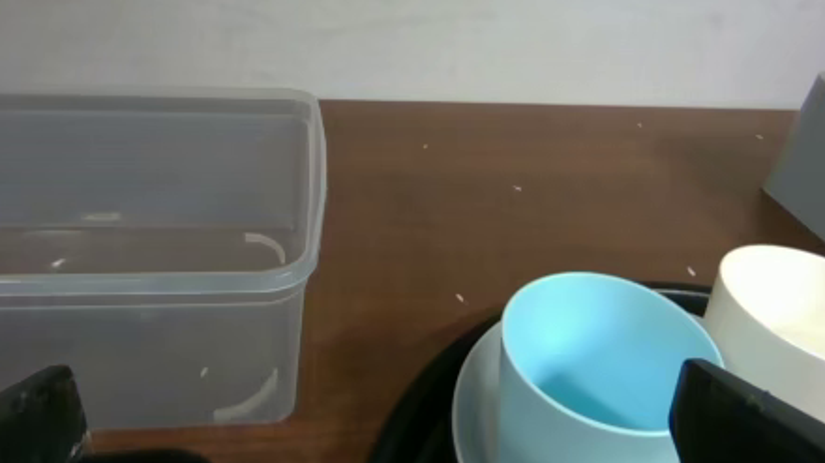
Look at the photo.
Would a person facing the camera need to reach to their left to get the light blue cup at column 599, row 340?
yes
To centre the light blue cup at column 599, row 340 in the shot, which way should the camera pan, right or left?
right
